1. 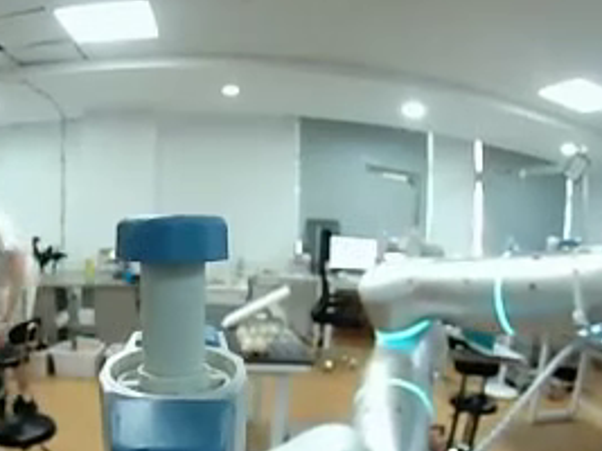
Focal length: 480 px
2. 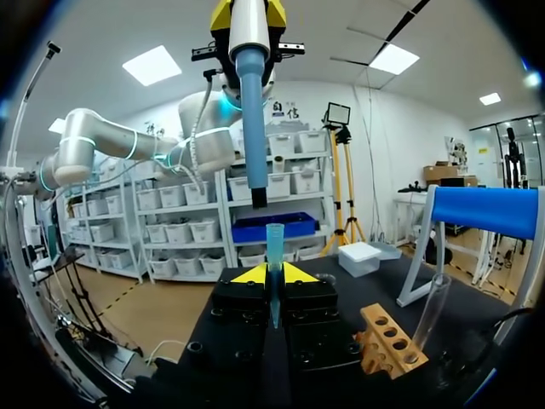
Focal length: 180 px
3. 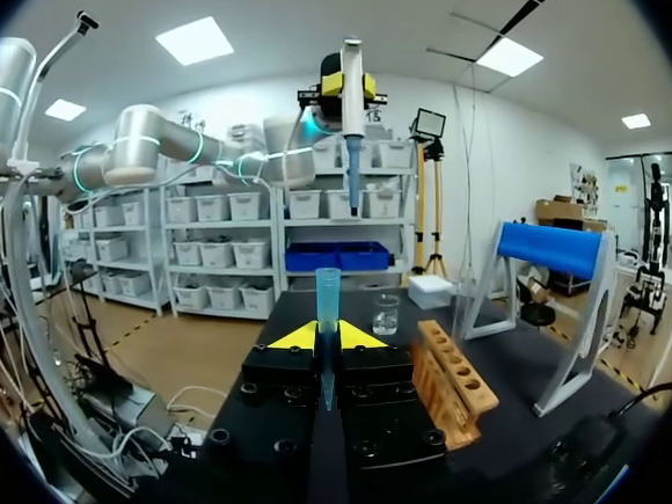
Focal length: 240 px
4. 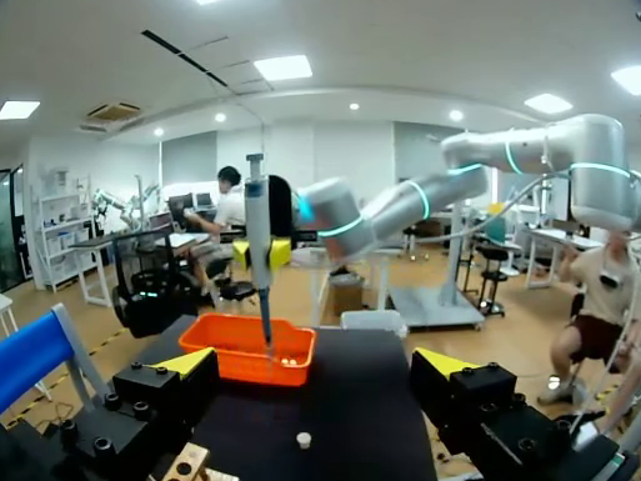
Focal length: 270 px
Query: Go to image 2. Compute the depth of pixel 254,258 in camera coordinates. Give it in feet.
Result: Maybe 6.1ft.
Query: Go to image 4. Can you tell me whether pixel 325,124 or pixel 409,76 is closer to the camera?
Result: It's pixel 409,76.
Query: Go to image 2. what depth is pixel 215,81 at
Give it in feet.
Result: It's 6.6ft away.
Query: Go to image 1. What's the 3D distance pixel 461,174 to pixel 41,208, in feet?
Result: Just about 16.6ft.
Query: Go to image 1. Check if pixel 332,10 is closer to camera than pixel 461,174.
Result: yes
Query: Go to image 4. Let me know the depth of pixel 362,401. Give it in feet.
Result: Roughly 1.5ft from the viewpoint.
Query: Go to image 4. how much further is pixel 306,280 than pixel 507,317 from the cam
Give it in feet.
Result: by 4.1ft
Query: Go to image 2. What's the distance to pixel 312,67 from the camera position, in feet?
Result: 6.3ft or so.
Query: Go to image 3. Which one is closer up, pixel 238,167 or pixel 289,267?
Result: Pixel 238,167 is the nearer one.
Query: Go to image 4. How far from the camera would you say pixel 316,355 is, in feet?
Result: Somewhere near 2.0ft.
